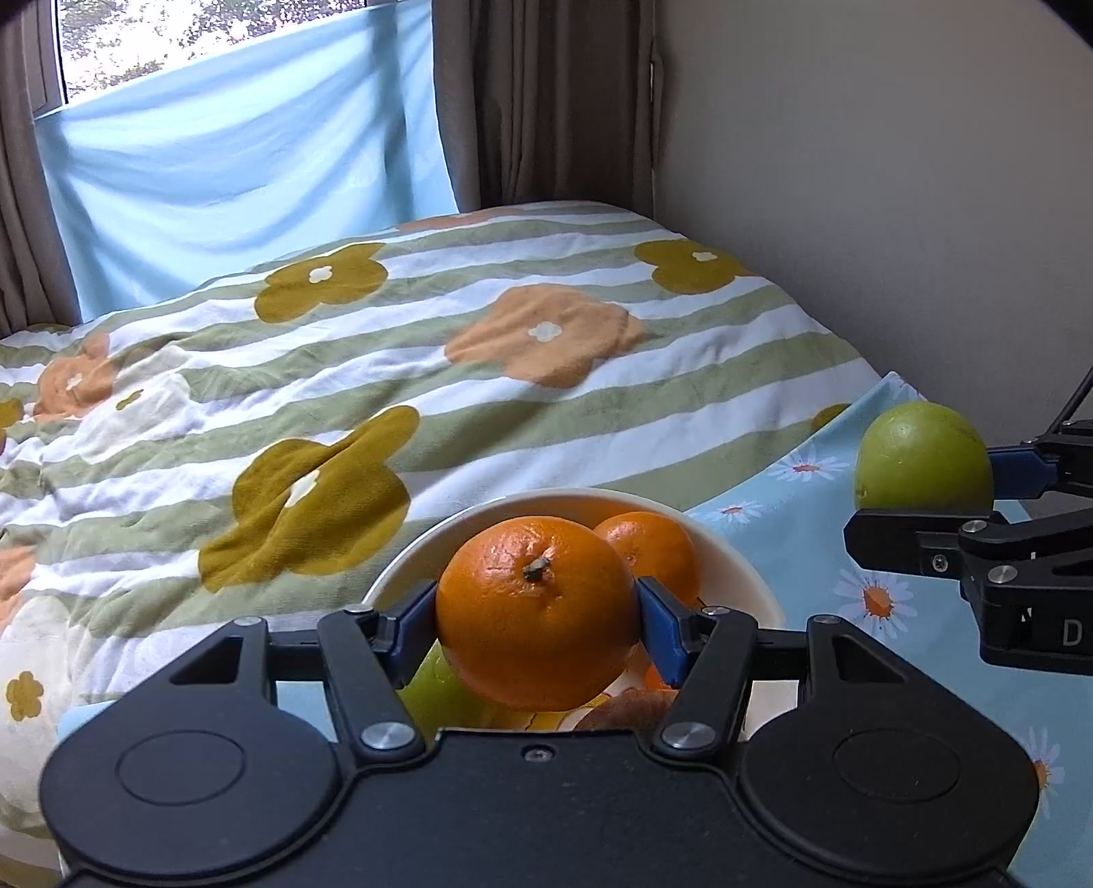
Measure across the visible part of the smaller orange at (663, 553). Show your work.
True size ≈ 5.0 cm
Endpoints: (604, 519), (698, 573)
Apparent size = √((698 − 604)² + (573 − 519)²) = 108 px
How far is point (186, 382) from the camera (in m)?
0.66
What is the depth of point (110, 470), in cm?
55.4
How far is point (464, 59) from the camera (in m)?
0.89
